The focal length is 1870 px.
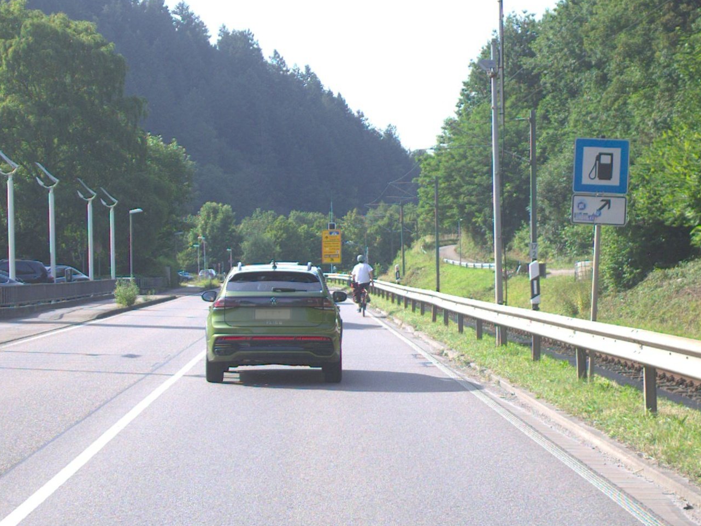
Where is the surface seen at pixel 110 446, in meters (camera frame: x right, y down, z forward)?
(-1.96, 1.49, 15.26)

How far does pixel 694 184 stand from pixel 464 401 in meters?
42.5

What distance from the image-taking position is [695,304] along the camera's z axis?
2303 inches

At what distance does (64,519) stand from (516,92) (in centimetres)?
1932

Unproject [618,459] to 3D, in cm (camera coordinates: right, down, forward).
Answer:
(211, 154, 1478)

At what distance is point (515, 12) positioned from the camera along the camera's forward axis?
29.3 m

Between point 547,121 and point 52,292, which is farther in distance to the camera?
point 547,121

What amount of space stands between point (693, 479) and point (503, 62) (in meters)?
17.0

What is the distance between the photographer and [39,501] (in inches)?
467

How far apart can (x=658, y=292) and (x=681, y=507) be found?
5522cm

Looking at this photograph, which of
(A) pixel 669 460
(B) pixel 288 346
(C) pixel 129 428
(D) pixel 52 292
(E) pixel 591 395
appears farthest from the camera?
(D) pixel 52 292

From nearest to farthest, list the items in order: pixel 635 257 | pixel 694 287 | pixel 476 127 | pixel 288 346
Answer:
1. pixel 288 346
2. pixel 694 287
3. pixel 635 257
4. pixel 476 127

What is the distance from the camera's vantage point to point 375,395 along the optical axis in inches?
844

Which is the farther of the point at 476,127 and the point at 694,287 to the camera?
the point at 476,127

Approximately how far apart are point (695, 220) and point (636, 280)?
25.0 ft

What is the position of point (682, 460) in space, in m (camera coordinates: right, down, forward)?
(2.37, 1.40, 13.38)

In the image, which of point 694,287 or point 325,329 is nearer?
point 325,329

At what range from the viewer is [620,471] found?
1393cm

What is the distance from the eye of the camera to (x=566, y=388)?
20.3m

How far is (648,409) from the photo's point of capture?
17.4m

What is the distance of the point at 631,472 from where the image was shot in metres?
13.9

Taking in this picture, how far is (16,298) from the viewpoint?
51.4 metres

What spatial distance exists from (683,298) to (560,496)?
49.3 meters
